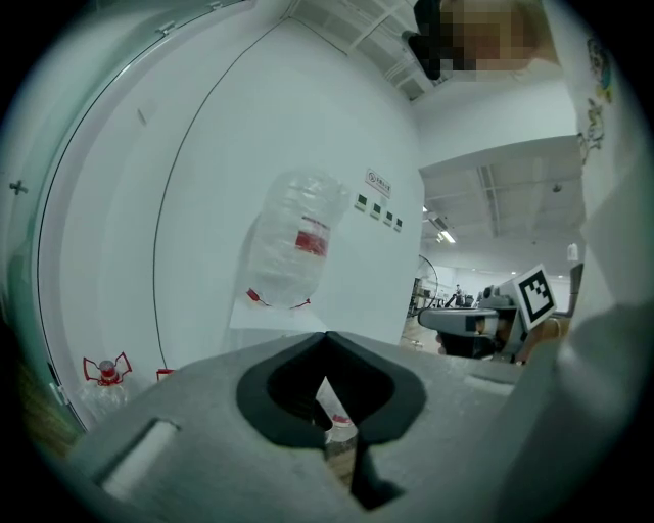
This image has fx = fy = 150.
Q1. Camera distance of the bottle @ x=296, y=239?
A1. 16.8 in, roughly.

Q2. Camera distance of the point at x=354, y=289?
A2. 34.7 in, roughly.

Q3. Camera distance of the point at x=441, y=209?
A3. 133.2 in, roughly.

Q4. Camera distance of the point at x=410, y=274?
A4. 47.4 in, roughly.

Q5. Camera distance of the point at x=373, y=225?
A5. 37.1 in, roughly.

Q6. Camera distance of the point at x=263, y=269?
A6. 16.7 in, roughly.

